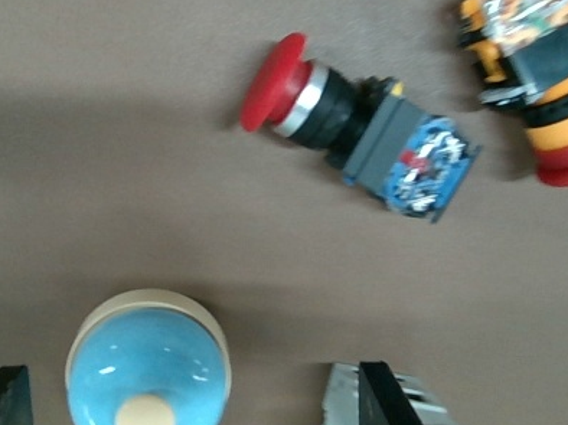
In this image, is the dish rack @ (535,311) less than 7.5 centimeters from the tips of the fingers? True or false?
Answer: not in this picture
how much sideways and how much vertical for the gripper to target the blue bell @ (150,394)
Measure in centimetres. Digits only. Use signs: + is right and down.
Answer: -1.6, +1.9
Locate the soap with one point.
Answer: not in this picture
